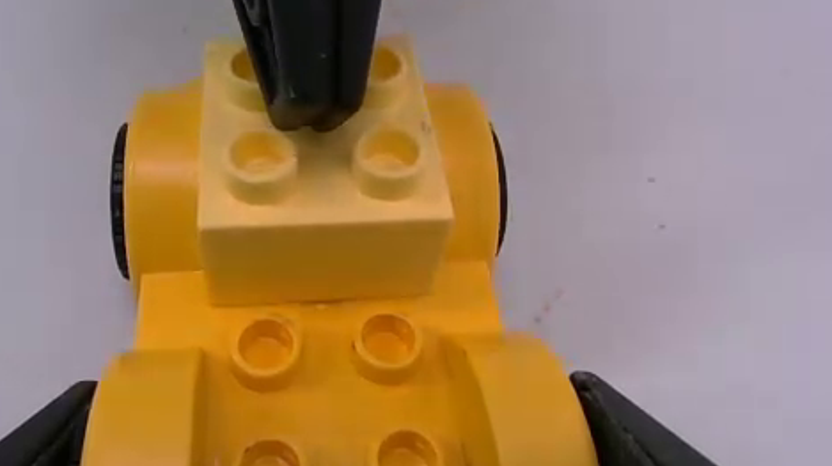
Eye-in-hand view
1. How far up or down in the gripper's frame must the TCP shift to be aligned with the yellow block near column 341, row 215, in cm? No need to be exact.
The gripper should go 3 centimetres up.
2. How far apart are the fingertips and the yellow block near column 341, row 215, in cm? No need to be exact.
I'd put it at 3 centimetres.
